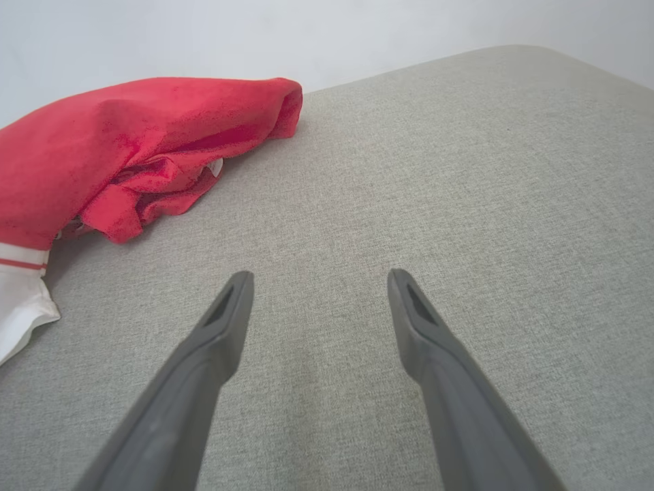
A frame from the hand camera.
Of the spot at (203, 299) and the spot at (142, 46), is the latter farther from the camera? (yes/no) Yes
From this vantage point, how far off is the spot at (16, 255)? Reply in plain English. 22.0 cm.
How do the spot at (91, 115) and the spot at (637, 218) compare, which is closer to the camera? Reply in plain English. The closer one is the spot at (637, 218).
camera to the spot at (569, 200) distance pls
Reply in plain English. It's 20.3 cm away.
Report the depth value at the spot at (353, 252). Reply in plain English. 20.8 cm.
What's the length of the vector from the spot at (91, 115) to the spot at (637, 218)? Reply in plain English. Estimated: 34.6 cm.
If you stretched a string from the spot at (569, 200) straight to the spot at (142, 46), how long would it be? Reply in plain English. It comes to 62.6 cm.
